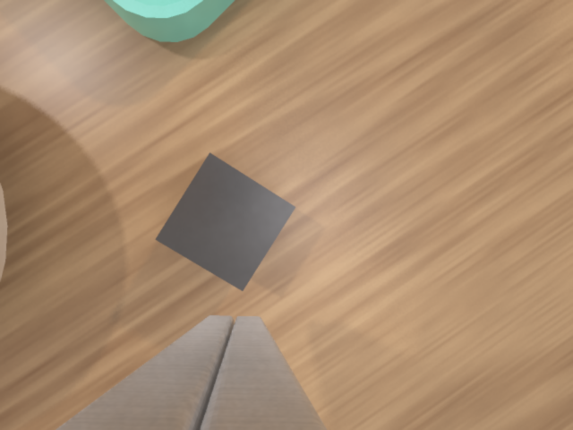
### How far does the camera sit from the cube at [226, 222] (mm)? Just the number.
138

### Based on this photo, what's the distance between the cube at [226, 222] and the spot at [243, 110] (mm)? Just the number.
52

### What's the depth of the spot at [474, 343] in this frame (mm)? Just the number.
185

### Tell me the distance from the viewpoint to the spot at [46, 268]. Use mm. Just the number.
164

